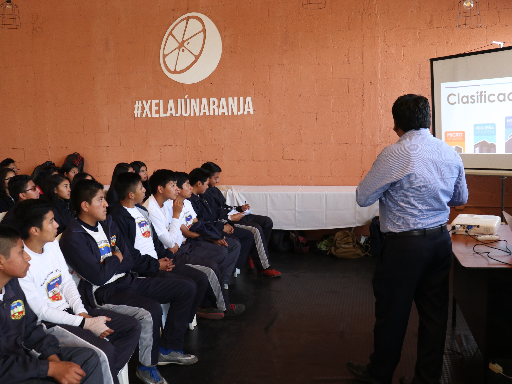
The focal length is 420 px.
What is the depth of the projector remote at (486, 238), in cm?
243.0
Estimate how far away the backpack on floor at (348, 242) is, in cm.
449.6
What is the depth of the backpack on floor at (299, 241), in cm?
468.0
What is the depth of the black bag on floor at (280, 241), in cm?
474.6
